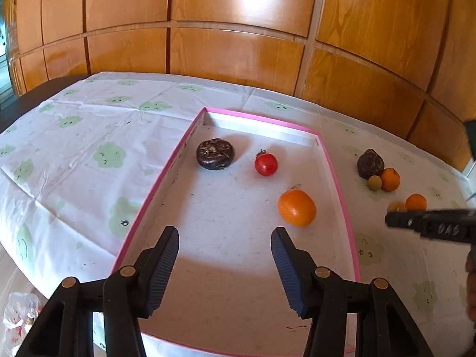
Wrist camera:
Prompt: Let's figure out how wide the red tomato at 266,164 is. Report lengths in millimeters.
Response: 28

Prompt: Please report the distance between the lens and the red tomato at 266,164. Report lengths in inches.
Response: 9.5

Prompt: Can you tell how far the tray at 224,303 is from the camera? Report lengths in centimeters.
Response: 14.2

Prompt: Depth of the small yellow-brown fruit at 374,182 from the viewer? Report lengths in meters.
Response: 0.264

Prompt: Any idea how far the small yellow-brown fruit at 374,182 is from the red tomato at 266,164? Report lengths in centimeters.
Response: 18.6

